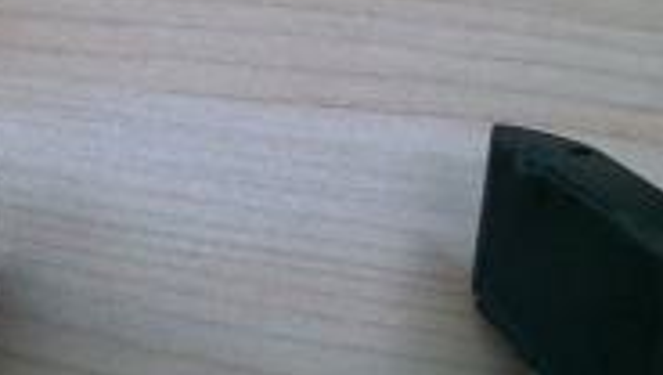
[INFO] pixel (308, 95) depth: 4.8 inches
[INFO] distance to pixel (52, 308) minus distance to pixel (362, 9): -1.2 inches
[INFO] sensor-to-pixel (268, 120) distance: 4.7 inches
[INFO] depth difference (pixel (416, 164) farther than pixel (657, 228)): 1.8 inches
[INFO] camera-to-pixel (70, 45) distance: 4.6 inches
